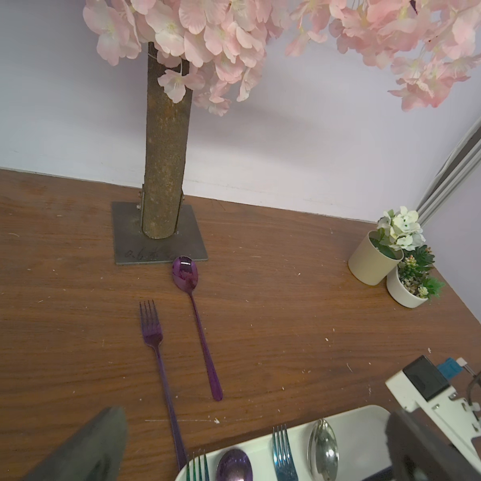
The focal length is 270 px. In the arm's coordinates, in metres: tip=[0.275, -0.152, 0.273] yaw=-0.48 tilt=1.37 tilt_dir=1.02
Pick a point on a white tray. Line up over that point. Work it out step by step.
White tray: pixel (358, 426)
Spot straight below the gripper: below the picture
Offset right in the picture ≈ 0.247 m
Offset up in the picture ≈ 0.119 m
Picture right, in the arm's axes = (cos(yaw), sin(yaw)) = (cos(-0.48), sin(-0.48)) = (0.887, -0.462)
Picture up, in the arm's axes = (-sin(yaw), cos(yaw)) = (0.462, 0.887)
Move = offset right · picture right + offset up · picture up = 0.247 · (0.887, -0.462) + 0.119 · (0.462, 0.887) = (0.274, -0.009) m
New position = tip + move = (0.275, -0.152) + (0.274, -0.009) = (0.549, -0.161) m
Distance to move = √(0.274² + (-0.009)²) = 0.274 m
Already lined up (within 0.02 m)? 0.274 ≥ 0.02, so no
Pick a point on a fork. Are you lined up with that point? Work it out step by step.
Fork: pixel (150, 319)
Spot straight below the gripper: below the picture
Offset right in the picture ≈ -0.070 m
Offset up in the picture ≈ 0.207 m
Picture right, in the arm's axes = (cos(yaw), sin(yaw)) = (cos(-0.48), sin(-0.48)) = (0.887, -0.462)
Picture up, in the arm's axes = (-sin(yaw), cos(yaw)) = (0.462, 0.887)
Move = offset right · picture right + offset up · picture up = -0.070 · (0.887, -0.462) + 0.207 · (0.462, 0.887) = (0.034, 0.216) m
New position = tip + move = (0.275, -0.152) + (0.034, 0.216) = (0.309, 0.064) m
Distance to move = √(0.034² + 0.216²) = 0.219 m
Lined up (within 0.02 m)? 0.219 ≥ 0.02, so no
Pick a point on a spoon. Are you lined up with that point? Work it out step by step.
Spoon: pixel (323, 445)
Spot straight below the gripper: below the picture
Offset right in the picture ≈ 0.172 m
Offset up in the picture ≈ 0.083 m
Picture right, in the arm's axes = (cos(yaw), sin(yaw)) = (cos(-0.48), sin(-0.48)) = (0.887, -0.462)
Picture up, in the arm's axes = (-sin(yaw), cos(yaw)) = (0.462, 0.887)
Move = offset right · picture right + offset up · picture up = 0.172 · (0.887, -0.462) + 0.083 · (0.462, 0.887) = (0.191, -0.006) m
New position = tip + move = (0.275, -0.152) + (0.191, -0.006) = (0.466, -0.158) m
Distance to move = √(0.191² + (-0.006)²) = 0.191 m
Lined up (within 0.02 m)? 0.191 ≥ 0.02, so no
